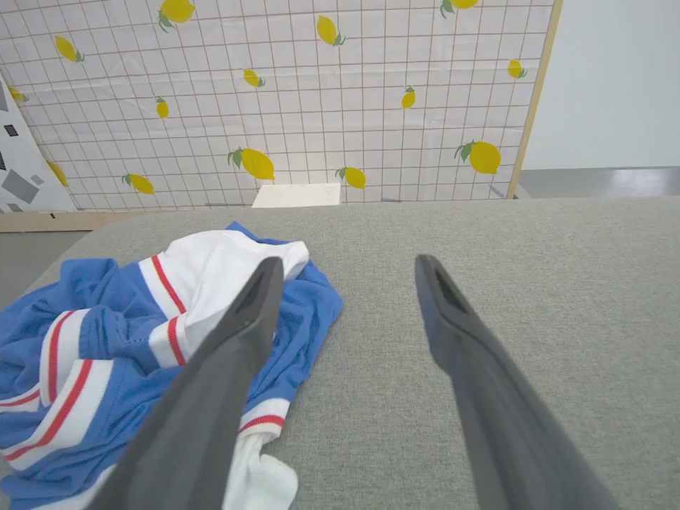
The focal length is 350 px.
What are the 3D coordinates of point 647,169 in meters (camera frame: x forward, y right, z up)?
(1.103, 1.010, 0.280)

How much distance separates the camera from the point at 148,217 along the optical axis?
0.456 metres

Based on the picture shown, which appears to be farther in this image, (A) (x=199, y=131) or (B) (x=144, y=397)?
(A) (x=199, y=131)

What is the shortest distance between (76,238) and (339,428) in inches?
47.05

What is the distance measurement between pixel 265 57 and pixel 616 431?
0.840 m

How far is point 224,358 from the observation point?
0.073m

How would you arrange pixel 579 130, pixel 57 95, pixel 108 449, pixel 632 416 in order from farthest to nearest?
pixel 579 130
pixel 57 95
pixel 632 416
pixel 108 449

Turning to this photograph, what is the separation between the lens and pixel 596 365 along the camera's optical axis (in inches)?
8.97

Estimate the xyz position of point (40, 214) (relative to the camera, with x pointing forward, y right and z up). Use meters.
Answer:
(1.036, -0.935, 0.127)

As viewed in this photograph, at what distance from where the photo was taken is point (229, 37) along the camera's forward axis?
724 millimetres

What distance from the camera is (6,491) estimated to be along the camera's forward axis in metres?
0.170

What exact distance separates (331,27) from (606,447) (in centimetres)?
80.8

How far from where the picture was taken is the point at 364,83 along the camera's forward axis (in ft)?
2.567

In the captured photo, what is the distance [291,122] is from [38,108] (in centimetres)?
64.4

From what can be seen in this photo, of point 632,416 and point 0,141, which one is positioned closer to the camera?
point 632,416

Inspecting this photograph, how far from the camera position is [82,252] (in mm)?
405

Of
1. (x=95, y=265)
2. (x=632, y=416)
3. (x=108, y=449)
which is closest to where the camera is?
(x=108, y=449)

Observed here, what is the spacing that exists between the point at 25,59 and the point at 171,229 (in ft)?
2.493

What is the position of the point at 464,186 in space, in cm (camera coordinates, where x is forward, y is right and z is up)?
(94.1, 34.0, 18.9)

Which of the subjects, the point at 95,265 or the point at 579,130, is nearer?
the point at 95,265

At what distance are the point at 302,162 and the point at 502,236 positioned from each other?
2.162ft

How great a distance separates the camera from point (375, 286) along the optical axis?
296mm

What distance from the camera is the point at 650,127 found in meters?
1.016
